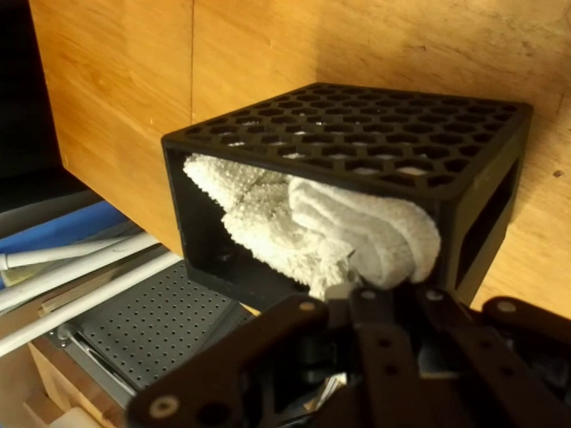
Of the point at (289, 321) and the point at (151, 337), the shallower in depth is the point at (289, 321).
The depth of the point at (234, 364) is 96 mm.
Relative to the camera, the point at (228, 173) sits at a depth of 203 mm.
The camera sees the point at (29, 317) at a depth of 1210 mm.
The point at (34, 260) lies at roughly 1133 mm from the camera.
